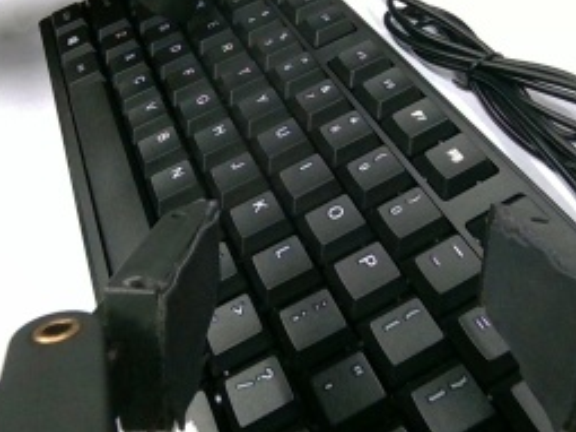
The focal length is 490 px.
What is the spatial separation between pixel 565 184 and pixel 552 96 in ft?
0.111

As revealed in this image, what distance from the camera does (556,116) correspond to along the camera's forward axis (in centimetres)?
16.2

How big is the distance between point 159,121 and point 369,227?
9.2cm

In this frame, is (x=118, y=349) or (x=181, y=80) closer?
(x=118, y=349)

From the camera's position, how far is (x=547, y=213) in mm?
118

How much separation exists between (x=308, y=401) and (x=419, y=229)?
5.3cm

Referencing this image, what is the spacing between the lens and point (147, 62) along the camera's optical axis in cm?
21.1

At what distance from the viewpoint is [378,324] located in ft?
0.399

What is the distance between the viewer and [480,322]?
117 millimetres

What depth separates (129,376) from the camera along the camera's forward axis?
0.065m

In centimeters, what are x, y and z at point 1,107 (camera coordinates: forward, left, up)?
(23.9, 13.9, 5.3)

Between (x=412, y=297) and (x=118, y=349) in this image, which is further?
(x=412, y=297)

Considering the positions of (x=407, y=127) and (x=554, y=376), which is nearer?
(x=554, y=376)

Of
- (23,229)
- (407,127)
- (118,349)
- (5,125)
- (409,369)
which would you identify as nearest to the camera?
(118,349)

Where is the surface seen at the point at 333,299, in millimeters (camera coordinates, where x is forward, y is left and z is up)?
(128, -12, -22)

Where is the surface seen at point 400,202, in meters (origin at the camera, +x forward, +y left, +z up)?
(0.139, -0.032, 0.004)

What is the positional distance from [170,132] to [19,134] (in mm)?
92

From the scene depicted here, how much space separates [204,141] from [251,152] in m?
0.017

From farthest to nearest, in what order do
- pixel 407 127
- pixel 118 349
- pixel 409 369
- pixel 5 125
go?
pixel 5 125
pixel 407 127
pixel 409 369
pixel 118 349

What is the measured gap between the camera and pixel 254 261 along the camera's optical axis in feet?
0.458

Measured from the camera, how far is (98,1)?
9.64 inches

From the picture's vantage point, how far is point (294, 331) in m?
0.126
